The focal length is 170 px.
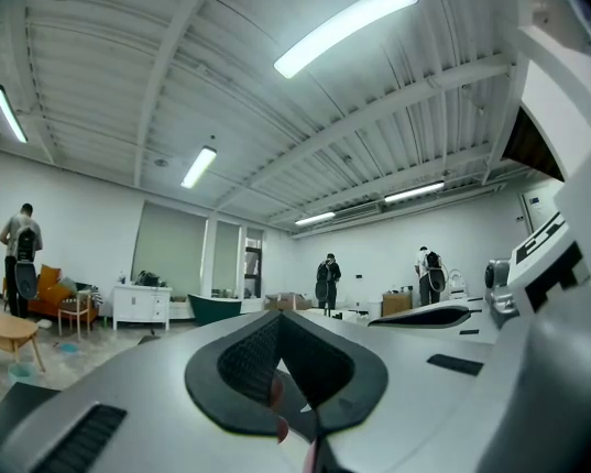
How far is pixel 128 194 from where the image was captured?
2.39 meters

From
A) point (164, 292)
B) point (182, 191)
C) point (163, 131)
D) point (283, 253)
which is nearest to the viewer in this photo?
point (163, 131)

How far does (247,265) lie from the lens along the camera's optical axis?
4.80m

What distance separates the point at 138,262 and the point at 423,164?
5.74 metres

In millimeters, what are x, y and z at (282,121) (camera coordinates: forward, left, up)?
(1751, 141, 1401)

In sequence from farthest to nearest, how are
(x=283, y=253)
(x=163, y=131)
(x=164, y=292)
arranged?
(x=283, y=253), (x=164, y=292), (x=163, y=131)

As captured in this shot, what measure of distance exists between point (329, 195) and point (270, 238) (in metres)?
2.61

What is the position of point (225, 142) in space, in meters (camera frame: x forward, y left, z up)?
(1.985, 0.973, 1.317)

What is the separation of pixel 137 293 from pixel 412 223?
241.16 inches

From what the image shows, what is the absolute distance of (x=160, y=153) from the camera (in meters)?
1.86

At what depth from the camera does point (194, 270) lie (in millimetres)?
3481

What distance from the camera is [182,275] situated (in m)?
3.23

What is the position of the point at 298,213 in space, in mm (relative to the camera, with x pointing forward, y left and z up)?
(4374, -91, 599)

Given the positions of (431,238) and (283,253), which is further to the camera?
(283,253)

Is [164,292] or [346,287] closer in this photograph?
[164,292]

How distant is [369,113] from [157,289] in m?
4.07

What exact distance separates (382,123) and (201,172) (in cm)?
256.0

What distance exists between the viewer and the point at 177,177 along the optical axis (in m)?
2.65

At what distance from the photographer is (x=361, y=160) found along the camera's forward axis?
8.269 ft

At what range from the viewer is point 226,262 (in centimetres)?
421.7

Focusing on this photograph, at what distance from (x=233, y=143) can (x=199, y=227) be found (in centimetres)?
249.1

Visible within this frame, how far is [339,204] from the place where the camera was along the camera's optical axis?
425.8cm
